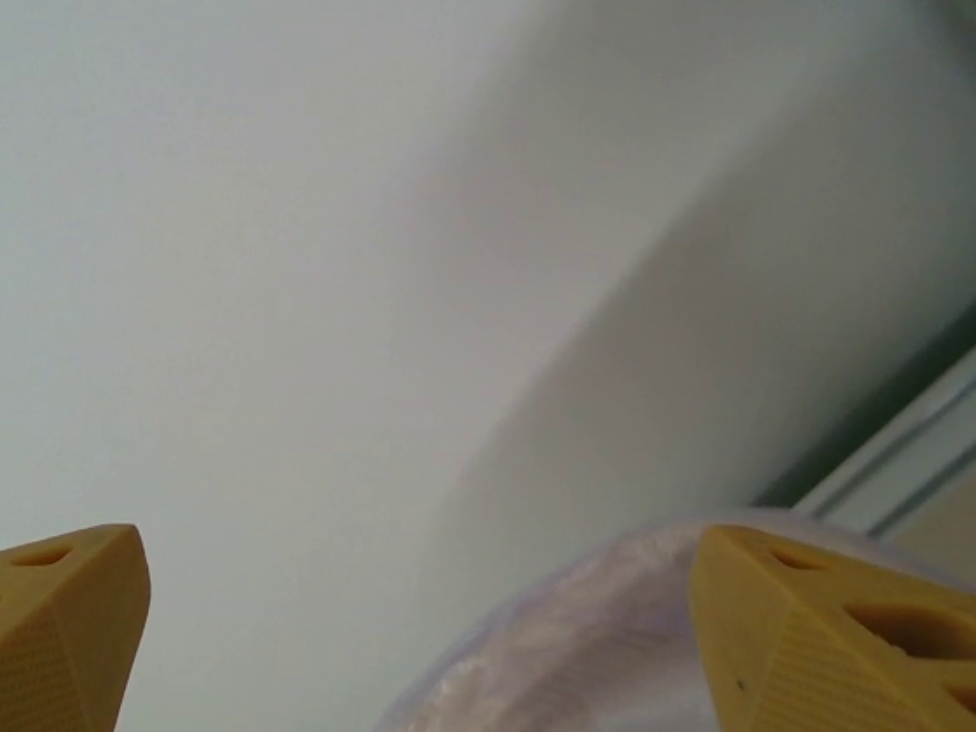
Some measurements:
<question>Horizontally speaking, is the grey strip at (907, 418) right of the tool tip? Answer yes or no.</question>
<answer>yes</answer>
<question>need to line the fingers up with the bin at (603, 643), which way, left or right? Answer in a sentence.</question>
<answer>Measured against the claw, the bin at (603, 643) lies right.</answer>
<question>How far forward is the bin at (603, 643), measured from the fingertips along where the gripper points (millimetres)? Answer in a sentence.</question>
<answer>The axial distance from the jaws to the bin at (603, 643) is 50 millimetres.</answer>
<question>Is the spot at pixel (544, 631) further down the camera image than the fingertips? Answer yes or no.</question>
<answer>Yes.</answer>
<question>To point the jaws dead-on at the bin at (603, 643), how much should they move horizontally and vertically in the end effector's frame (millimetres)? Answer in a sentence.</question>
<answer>Aligning the claw with the bin at (603, 643) in the tool frame takes 47 millimetres right and 83 millimetres down.</answer>
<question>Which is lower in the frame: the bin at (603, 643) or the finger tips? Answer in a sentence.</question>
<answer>The bin at (603, 643) is lower in the frame.</answer>
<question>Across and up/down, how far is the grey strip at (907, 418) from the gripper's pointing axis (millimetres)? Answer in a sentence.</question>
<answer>In the tool frame, pointing the fingers straight at the grey strip at (907, 418) calls for a shift of 295 millimetres right and 173 millimetres down.</answer>
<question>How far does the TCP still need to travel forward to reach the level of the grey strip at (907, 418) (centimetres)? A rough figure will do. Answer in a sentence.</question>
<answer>Along the tool axis, the grey strip at (907, 418) sits beyond the tool tip by 27 centimetres.</answer>
